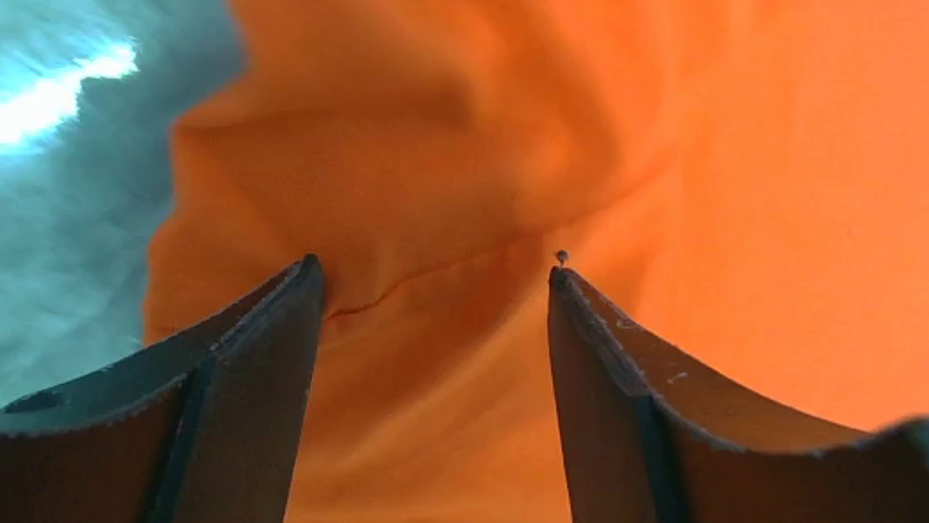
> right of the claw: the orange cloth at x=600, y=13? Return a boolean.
true
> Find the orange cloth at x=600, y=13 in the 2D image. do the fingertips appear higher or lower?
Lower.
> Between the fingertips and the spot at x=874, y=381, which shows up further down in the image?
The spot at x=874, y=381.
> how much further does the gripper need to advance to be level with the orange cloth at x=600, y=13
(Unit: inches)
2.3 inches forward.
